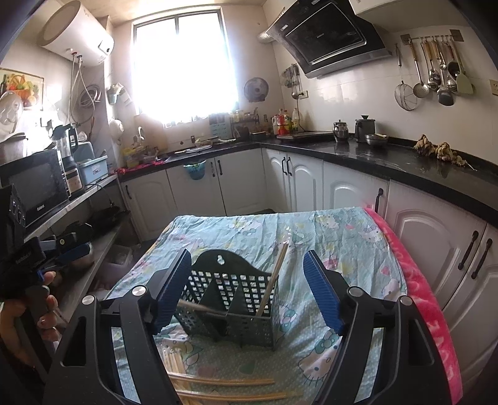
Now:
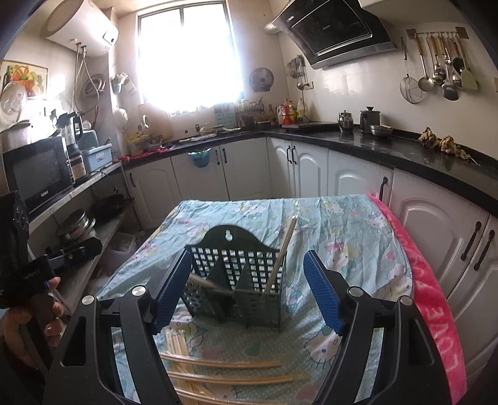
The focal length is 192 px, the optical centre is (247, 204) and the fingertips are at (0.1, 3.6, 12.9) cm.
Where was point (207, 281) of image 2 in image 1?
[200, 305]
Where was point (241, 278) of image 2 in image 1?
[235, 299]
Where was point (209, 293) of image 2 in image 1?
[202, 316]
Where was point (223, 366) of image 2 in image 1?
[218, 383]
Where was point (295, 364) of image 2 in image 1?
[288, 382]
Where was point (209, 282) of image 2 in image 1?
[202, 306]
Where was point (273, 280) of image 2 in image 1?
[266, 301]
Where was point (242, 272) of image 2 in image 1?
[235, 294]
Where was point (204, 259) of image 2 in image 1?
[198, 280]
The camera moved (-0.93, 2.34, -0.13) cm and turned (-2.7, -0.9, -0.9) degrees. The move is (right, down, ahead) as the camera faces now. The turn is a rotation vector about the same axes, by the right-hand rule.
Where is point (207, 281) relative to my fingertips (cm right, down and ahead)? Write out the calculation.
In image 1: (200, 305)
Lens distortion: too large to triangulate
Depth ≈ 24.0 cm
Right of the camera ≈ -5.5 cm
Down from the camera ≈ 10.4 cm
From the fingertips = (right, down, depth) - fingertips = (-5.5, 10.4, 24.0) - (0.1, 3.6, 12.9) = (-5.6, 6.8, 11.1) cm
Is that point where the fingertips would close? no
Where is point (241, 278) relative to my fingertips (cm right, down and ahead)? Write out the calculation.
In image 1: (235, 299)
Lens distortion: too large to triangulate
Depth ≈ 26.4 cm
Right of the camera ≈ -0.8 cm
Down from the camera ≈ 10.8 cm
From the fingertips = (right, down, depth) - fingertips = (-0.8, 10.8, 26.4) - (0.1, 3.6, 12.9) = (-0.9, 7.2, 13.5) cm
Is that point where the fingertips would close? no
